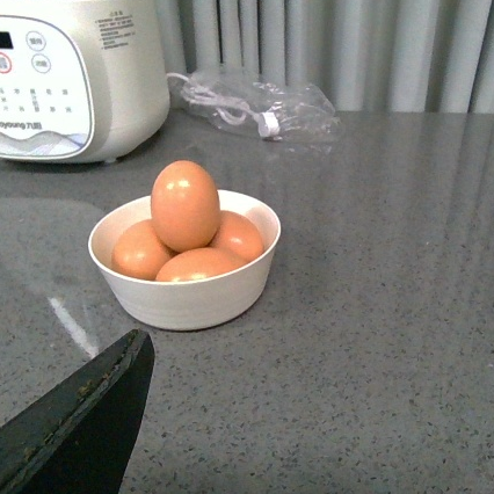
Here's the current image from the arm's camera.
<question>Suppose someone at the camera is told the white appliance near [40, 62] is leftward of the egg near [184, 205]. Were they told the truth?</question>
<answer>yes</answer>
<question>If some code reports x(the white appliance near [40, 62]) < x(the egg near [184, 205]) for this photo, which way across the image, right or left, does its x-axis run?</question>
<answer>right</answer>
